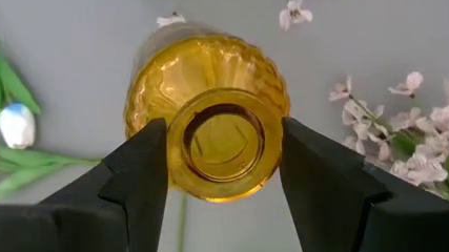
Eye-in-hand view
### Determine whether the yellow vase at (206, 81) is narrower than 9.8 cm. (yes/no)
yes

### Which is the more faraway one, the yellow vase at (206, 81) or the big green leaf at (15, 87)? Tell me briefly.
Looks like the big green leaf.

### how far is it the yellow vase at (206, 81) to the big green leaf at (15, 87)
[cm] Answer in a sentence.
They're about 33.2 cm apart.

